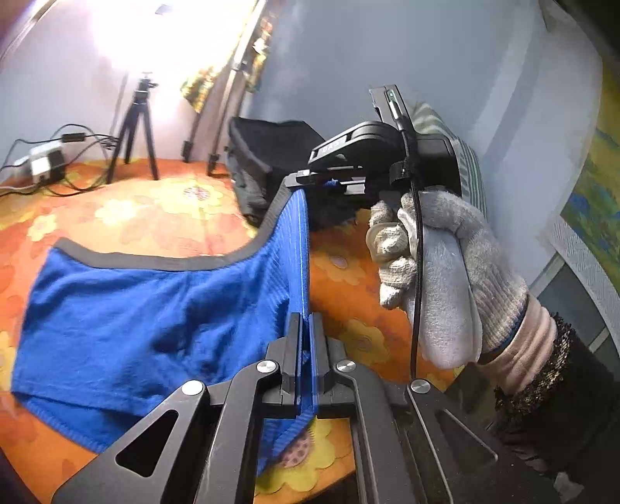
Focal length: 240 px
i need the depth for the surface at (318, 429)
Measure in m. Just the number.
0.176
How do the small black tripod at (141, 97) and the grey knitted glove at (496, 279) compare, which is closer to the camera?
grey knitted glove
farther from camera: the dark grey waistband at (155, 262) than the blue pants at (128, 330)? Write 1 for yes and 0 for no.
1
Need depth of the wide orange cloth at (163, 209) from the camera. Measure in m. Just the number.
0.328
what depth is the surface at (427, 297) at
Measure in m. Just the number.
0.134
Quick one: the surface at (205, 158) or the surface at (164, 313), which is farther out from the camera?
surface at (205, 158)
